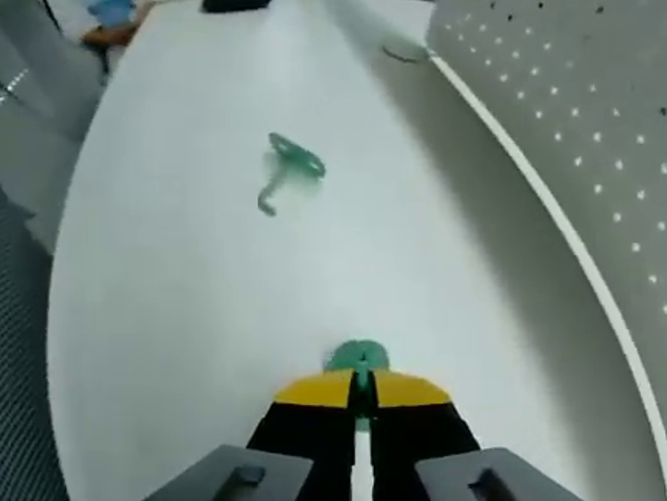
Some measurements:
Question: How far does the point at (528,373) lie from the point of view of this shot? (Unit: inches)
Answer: 6.1

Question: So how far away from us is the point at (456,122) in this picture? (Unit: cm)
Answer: 26.0

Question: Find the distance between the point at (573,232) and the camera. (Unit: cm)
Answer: 20.3

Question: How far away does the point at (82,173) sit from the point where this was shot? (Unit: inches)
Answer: 7.3

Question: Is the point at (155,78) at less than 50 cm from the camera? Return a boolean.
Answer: true

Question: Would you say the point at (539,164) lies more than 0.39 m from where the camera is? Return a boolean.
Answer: false

